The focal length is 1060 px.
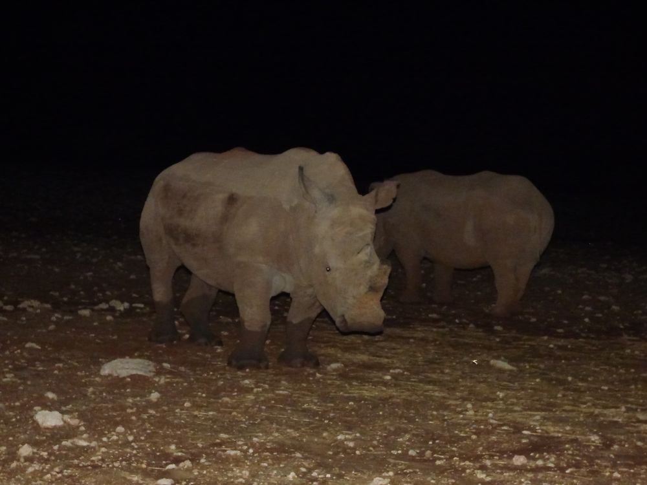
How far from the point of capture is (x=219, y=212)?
29.8 ft

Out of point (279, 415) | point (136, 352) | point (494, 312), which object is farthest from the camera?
point (494, 312)

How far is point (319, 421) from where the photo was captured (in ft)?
23.6

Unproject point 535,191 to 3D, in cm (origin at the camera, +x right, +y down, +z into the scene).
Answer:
(241, -58, 1199)

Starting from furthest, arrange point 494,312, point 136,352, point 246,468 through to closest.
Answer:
1. point 494,312
2. point 136,352
3. point 246,468

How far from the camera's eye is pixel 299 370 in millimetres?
8742

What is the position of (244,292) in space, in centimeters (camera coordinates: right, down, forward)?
(-65, 41, 872)

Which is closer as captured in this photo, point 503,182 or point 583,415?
point 583,415

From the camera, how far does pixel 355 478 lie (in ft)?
19.8

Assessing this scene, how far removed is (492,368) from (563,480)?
118 inches

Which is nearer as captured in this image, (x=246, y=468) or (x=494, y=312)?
(x=246, y=468)

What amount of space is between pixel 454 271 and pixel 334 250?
6731 millimetres

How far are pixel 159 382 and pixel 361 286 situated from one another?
1.70 meters

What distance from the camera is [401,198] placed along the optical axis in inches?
512

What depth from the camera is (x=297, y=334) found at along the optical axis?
8898 mm

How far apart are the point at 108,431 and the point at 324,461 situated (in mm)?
1404

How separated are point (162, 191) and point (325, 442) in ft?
12.5

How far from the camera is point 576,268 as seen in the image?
602 inches

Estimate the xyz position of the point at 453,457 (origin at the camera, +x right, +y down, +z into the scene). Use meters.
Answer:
(0.80, 1.32, 6.49)

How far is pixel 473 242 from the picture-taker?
1205 cm

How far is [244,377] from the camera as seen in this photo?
840 cm

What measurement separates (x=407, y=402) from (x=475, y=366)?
145 centimetres

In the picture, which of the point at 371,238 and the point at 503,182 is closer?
the point at 371,238
